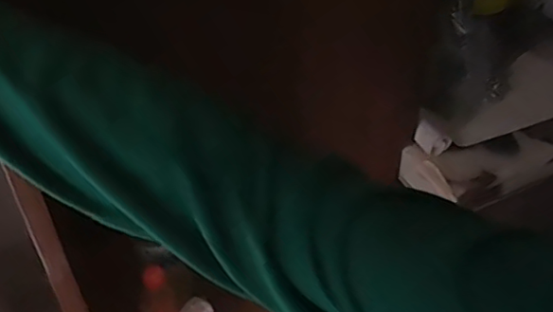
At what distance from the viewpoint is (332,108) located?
2.555 ft

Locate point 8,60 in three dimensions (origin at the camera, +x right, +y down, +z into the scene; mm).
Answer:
(-122, -44, 274)

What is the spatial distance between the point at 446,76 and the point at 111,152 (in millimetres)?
521

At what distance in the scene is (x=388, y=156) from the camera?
791 mm

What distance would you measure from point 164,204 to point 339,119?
50.4 centimetres

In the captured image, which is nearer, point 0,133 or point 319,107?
point 0,133

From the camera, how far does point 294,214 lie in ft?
0.935

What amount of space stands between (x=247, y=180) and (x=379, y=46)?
452mm

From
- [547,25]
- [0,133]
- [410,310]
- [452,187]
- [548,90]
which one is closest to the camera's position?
[410,310]

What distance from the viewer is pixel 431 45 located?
27.18 inches

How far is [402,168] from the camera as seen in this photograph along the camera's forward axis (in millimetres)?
780

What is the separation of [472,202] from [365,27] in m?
0.245

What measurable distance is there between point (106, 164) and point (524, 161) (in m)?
0.619

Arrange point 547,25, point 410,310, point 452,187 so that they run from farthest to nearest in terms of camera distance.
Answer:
point 547,25 → point 452,187 → point 410,310

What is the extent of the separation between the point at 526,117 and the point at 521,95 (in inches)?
2.66

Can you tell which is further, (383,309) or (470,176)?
(470,176)

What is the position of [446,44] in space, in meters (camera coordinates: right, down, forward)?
(0.193, -0.127, 0.687)

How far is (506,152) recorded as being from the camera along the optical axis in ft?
2.536

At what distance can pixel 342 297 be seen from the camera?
0.270m

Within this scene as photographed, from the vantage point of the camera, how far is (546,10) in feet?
2.802

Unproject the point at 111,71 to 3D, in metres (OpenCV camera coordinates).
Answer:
(-0.081, -0.041, 0.295)

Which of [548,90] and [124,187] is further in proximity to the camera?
[548,90]

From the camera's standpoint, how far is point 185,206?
0.986ft
